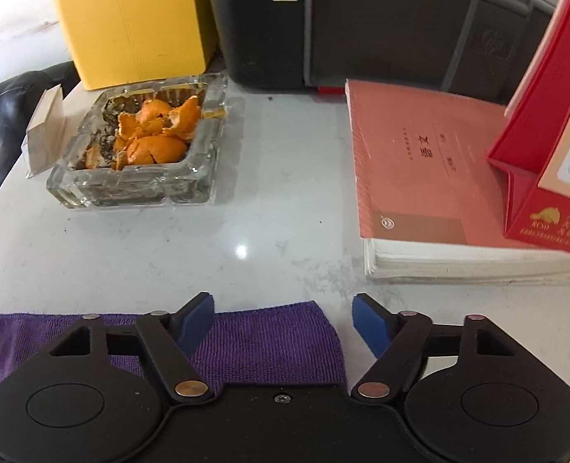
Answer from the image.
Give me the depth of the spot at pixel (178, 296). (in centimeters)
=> ~18.3 cm.
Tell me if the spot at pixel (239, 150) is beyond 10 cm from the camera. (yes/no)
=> Yes.
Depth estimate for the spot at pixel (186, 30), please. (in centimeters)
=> ~27.7 cm.
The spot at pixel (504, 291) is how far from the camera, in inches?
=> ~7.0 in.
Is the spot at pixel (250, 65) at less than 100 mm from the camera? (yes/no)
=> No.
